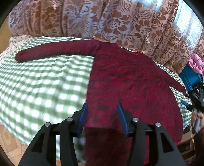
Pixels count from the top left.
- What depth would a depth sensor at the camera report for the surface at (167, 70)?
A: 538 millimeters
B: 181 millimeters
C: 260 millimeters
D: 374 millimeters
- A
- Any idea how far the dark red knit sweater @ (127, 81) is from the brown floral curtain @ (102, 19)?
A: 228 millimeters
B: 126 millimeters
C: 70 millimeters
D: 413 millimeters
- D
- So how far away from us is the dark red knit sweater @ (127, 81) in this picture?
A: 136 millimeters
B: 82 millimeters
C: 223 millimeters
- C
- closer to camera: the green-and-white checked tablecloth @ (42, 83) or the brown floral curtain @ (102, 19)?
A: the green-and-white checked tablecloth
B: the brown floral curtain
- A
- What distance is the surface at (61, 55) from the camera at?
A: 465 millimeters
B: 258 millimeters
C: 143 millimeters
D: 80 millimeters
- B
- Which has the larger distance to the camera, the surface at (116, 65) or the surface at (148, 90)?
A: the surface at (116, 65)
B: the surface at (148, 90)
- A
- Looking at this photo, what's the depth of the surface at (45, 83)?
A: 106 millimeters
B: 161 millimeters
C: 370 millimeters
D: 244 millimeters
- B
